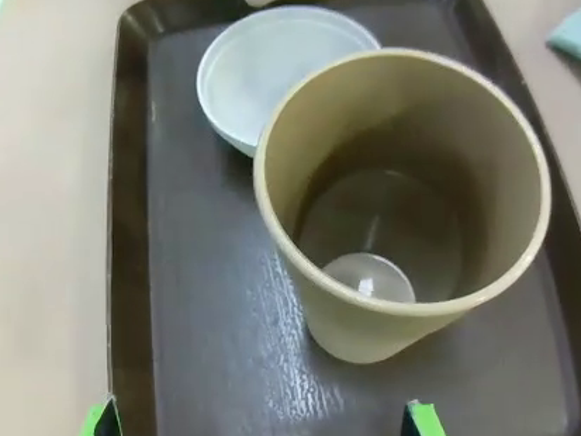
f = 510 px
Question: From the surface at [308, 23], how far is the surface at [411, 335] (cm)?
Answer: ~23.1 centimeters

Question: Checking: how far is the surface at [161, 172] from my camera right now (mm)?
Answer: ~336 millimeters

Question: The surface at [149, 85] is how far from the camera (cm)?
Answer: ~37.0 centimeters

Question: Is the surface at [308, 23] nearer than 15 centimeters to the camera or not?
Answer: Nope

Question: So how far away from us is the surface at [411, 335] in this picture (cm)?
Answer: ~15.8 centimeters

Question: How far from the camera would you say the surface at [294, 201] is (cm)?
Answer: ~19.2 centimeters

